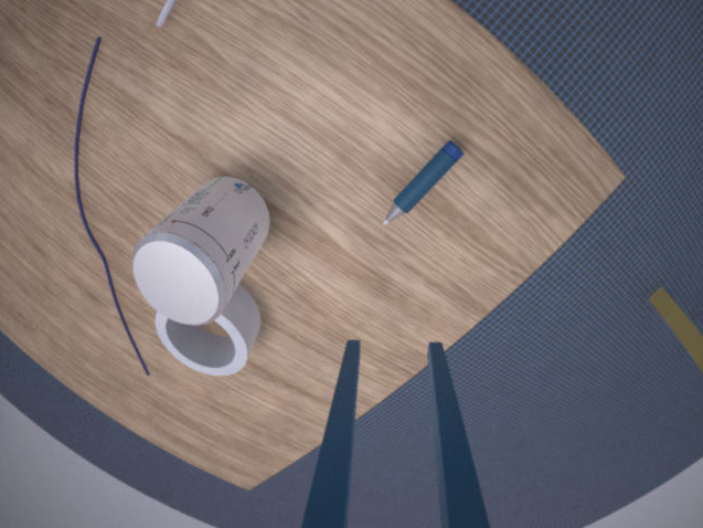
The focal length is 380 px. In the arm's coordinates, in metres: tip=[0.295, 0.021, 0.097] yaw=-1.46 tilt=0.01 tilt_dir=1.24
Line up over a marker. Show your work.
Marker: pixel (425, 180)
Where the gripper would land: (394, 178)
Gap right in the image ≈ 0.023 m
Gap up in the image ≈ 0.005 m
Image right, in the arm's axes = (cos(yaw), sin(yaw)) = (cos(-1.46), sin(-1.46)) = (0.111, -0.994)
Image up, in the arm's axes = (-sin(yaw), cos(yaw)) = (0.994, 0.111)
Move = gap right × image right + gap up × image up = 0.023 × (0.111, -0.994) + 0.005 × (0.994, 0.111) = (0.008, -0.022) m
Goal = tip + move = (0.295, 0.021) + (0.008, -0.022) = (0.303, -0.001) m
Distance to move = √(0.008² + (-0.022)²) = 0.023 m
Lined up before moving (within 0.02 m)? 0.023 ≥ 0.02, so no
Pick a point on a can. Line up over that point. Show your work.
Can: pixel (201, 251)
Where the gripper would land: (394, 178)
Gap right in the image ≈ -0.116 m
Gap up in the image ≈ -0.011 m
Image right, in the arm's axes = (cos(yaw), sin(yaw)) = (cos(-1.46), sin(-1.46)) = (0.111, -0.994)
Image up, in the arm's axes = (-sin(yaw), cos(yaw)) = (0.994, 0.111)
Move = gap right × image right + gap up × image up = -0.116 × (0.111, -0.994) + (-0.011) × (0.994, 0.111) = (-0.024, 0.114) m
Goal = tip + move = (0.295, 0.021) + (-0.024, 0.114) = (0.271, 0.135) m
Distance to move = √((-0.024)² + 0.114²) = 0.116 m
Lined up before moving (within 0.02 m)? 0.116 ≥ 0.02, so no
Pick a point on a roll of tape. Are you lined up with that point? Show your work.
Roll of tape: pixel (213, 346)
Where the gripper would land: (394, 178)
Gap right in the image ≈ -0.188 m
Gap up in the image ≈ -0.186 m
Image right, in the arm's axes = (cos(yaw), sin(yaw)) = (cos(-1.46), sin(-1.46)) = (0.111, -0.994)
Image up, in the arm's axes = (-sin(yaw), cos(yaw)) = (0.994, 0.111)
Move = gap right × image right + gap up × image up = -0.188 × (0.111, -0.994) + (-0.186) × (0.994, 0.111) = (-0.206, 0.166) m
Goal = tip + move = (0.295, 0.021) + (-0.206, 0.166) = (0.089, 0.187) m
Distance to move = √((-0.206)² + 0.166²) = 0.265 m
Lined up (within 0.02 m)? 0.265 ≥ 0.02, so no
